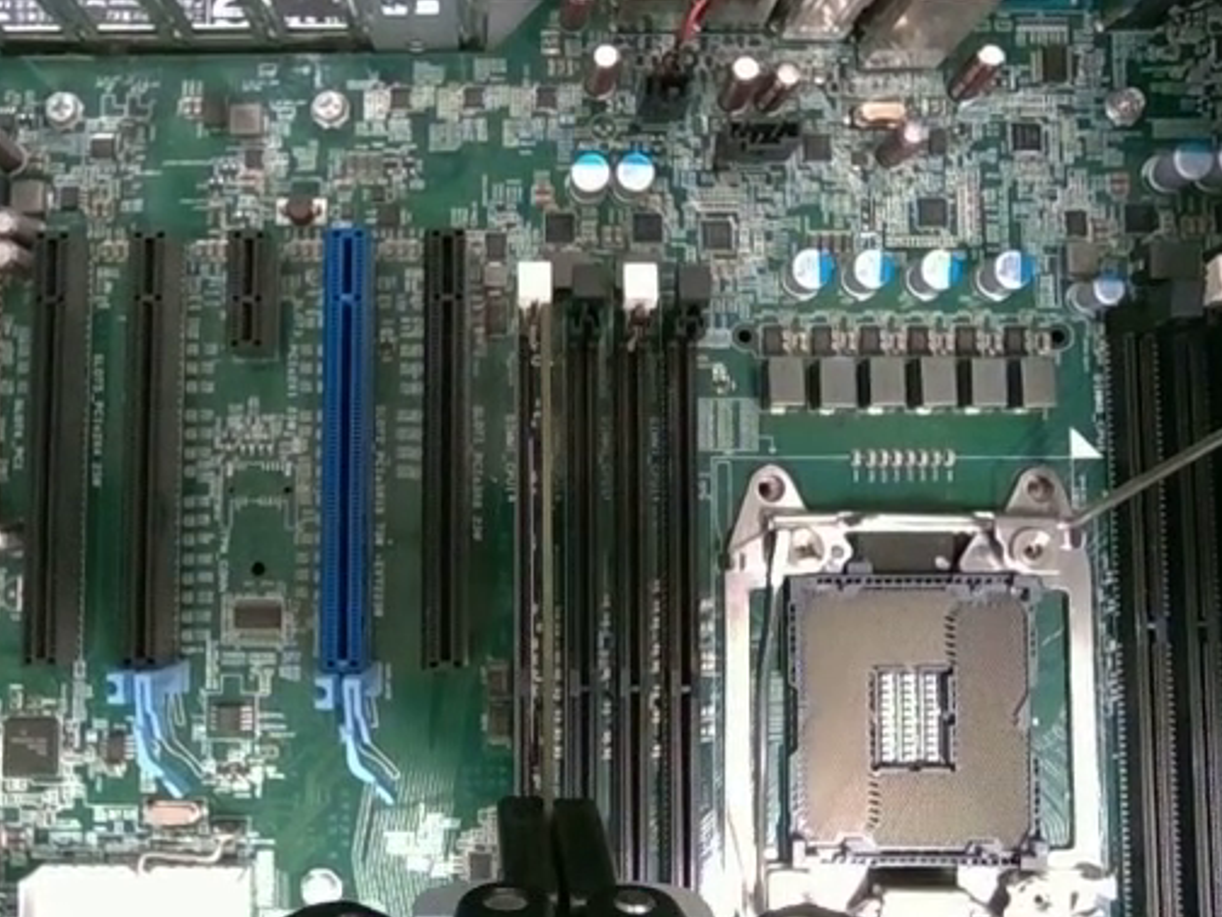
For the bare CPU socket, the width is 0.047 metres.
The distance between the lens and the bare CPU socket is 0.195 metres.
